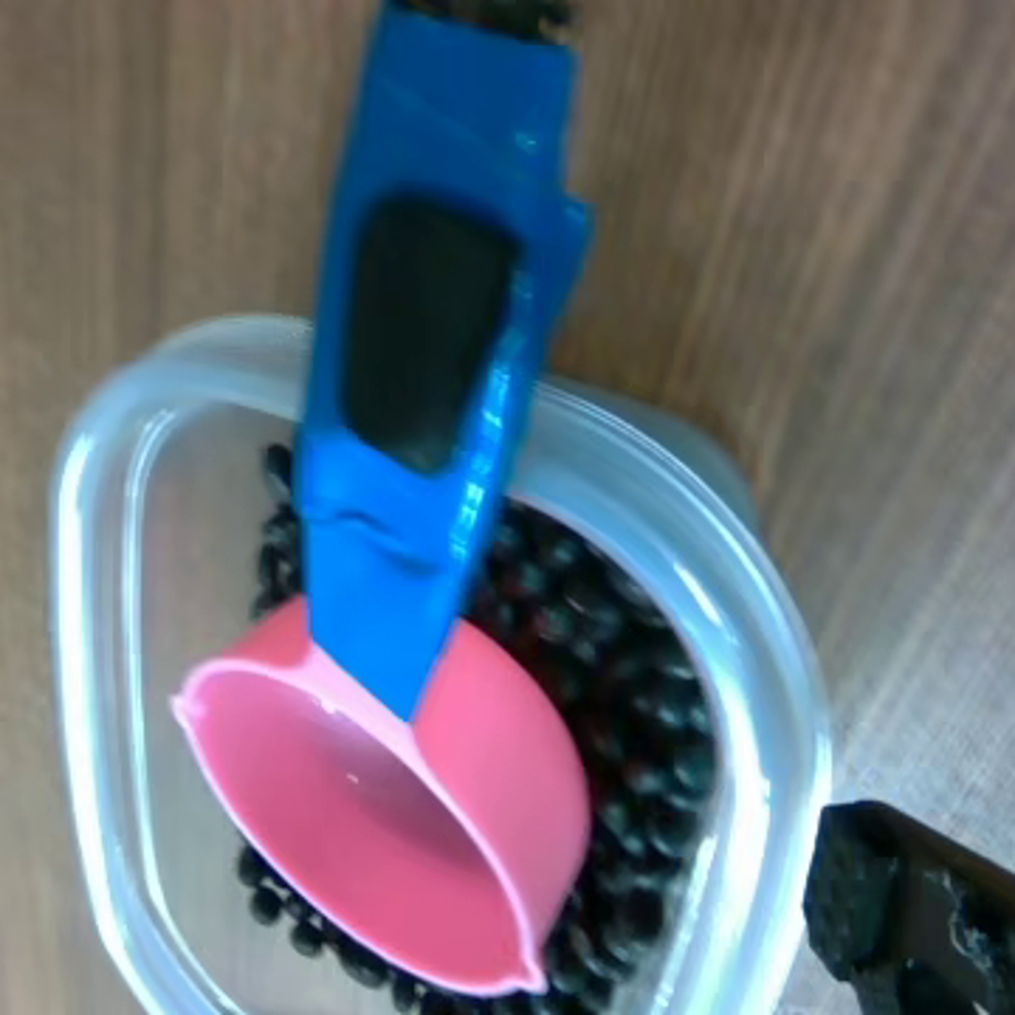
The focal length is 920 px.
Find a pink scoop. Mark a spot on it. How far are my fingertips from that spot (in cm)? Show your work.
Where the fingertips would meet: pixel (391, 841), depth ≈ 9.5 cm
Pink scoop: pixel (418, 819), depth ≈ 17.3 cm
Forward = object depth − fingertip depth = 17.3 − 9.5 = 7.8 cm
Right of the fingertips ≈ 0.5 cm
Down from the fingertips ≈ 2.5 cm
Straight-line distance = √(forward² + right² + down²) = √(7.8² + 0.5² + 2.5²) = 8.2 cm
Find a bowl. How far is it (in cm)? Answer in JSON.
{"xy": [162, 503], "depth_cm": 15.1}
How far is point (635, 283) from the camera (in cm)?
15.9
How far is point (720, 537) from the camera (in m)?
0.098
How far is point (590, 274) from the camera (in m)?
0.163
